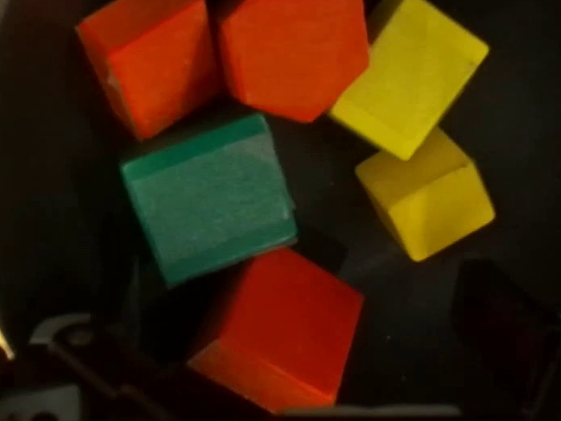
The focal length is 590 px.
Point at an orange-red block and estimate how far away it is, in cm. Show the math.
Location: (153, 58)
Edge pixels: (103, 86), (209, 23)
Apparent size = sqrt((209 - 103)^2 + (86 - 23)^2) = 123 px
Real size: about 3.0 cm
Distance = focal length * real size / apparent size = 590 * 3.0 / 123 = 14.4 cm
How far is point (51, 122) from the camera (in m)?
0.144
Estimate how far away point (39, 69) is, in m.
0.134
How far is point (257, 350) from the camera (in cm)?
15.4
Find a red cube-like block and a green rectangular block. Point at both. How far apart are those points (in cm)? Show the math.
Red cube-like block: pixel (298, 323), depth: about 16.2 cm
Green rectangular block: pixel (209, 203), depth: about 15.2 cm
Offset in the image plane: about 4.1 cm
Depth offset = 16.2 - 15.2 = 1.0 cm
Distance = sqrt(offset in the image plane^2 + depth offset^2) = sqrt(4.1^2 + 1.0^2) = 4.2 cm
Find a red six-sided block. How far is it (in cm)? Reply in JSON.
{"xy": [295, 50], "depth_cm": 14.3}
